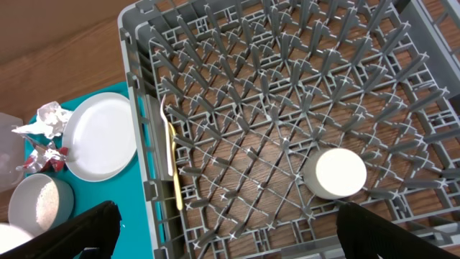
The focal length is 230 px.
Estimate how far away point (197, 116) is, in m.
0.442
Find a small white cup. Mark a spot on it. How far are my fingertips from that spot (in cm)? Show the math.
Where the fingertips would meet: at (227, 214), depth ≈ 9.5 cm
Small white cup: at (334, 168), depth ≈ 27.8 cm
Forward = object depth - fingertip depth = 27.8 - 9.5 = 18.3 cm
Right of the fingertips ≈ 12.8 cm
Down from the fingertips ≈ 1.3 cm
Total distance = √(forward² + right² + down²) = √(18.3² + 12.8² + 1.3²) = 22.4 cm
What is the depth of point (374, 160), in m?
0.357
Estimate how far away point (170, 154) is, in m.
0.407
